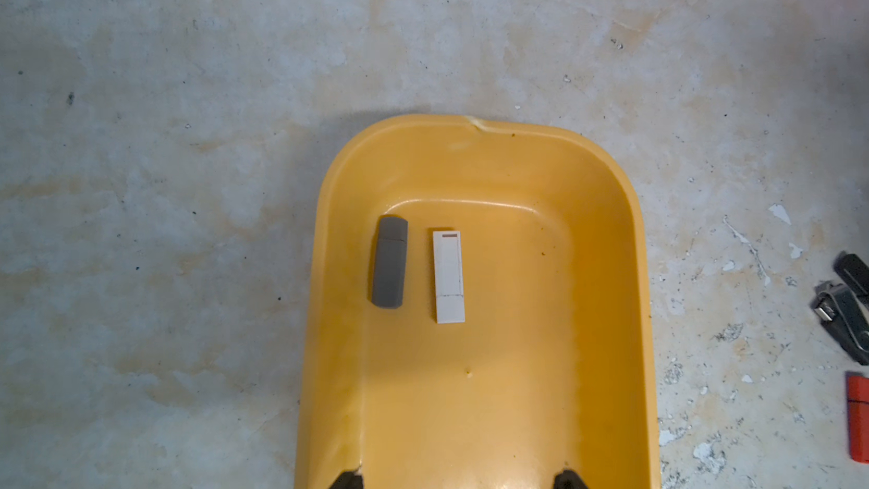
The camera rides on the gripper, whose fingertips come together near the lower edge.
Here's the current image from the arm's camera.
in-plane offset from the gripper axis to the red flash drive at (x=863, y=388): right 28.3 cm / down 8.3 cm
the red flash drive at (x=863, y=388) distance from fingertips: 32.2 cm
